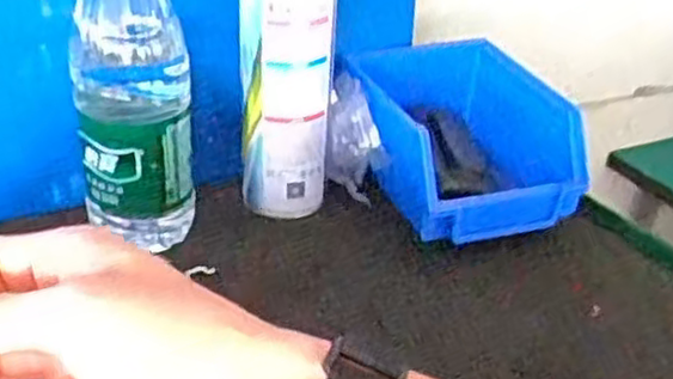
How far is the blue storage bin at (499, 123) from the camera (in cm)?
50.5
